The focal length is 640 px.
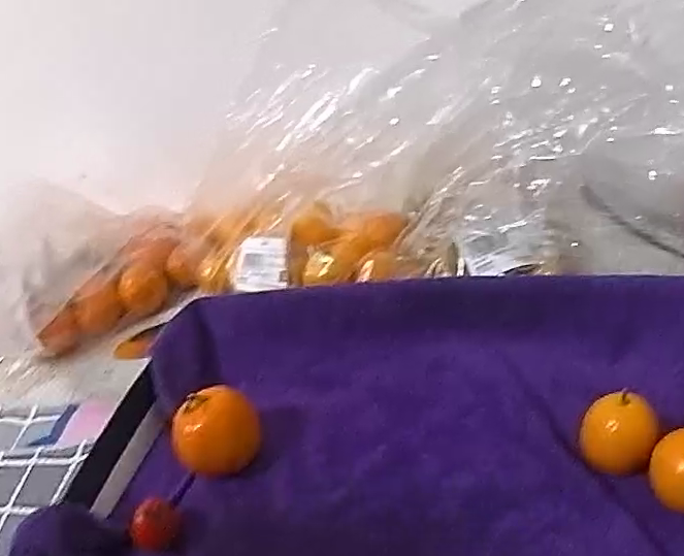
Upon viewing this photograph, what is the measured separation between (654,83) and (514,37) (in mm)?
100

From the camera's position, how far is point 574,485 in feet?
0.76

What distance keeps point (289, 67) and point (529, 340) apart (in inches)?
9.07

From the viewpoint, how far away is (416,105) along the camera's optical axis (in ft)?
1.28

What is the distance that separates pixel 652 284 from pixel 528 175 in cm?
8.7

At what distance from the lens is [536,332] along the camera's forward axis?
312mm

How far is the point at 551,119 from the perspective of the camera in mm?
316

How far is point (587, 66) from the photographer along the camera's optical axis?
29.5 centimetres

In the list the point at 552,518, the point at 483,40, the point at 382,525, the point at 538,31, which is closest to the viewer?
the point at 552,518

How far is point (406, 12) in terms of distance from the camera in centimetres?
36.0

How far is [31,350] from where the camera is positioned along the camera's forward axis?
0.45 meters

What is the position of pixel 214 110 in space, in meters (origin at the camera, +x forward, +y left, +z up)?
(0.502, 0.109, 0.137)

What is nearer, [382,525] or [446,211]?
[382,525]

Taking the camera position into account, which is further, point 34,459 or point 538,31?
point 34,459

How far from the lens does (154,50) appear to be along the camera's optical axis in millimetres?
488

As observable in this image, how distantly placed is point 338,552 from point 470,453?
7.3 centimetres

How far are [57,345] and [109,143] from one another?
0.593ft

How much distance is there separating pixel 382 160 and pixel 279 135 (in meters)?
0.07

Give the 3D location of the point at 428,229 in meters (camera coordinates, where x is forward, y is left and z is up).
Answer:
(0.353, -0.047, 0.027)

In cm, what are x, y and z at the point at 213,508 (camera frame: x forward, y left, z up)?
(28.3, 6.5, -10.2)

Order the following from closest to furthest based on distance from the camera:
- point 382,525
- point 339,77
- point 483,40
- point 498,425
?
1. point 382,525
2. point 498,425
3. point 483,40
4. point 339,77

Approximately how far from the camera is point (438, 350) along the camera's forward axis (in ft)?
1.09

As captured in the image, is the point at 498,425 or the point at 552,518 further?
the point at 498,425
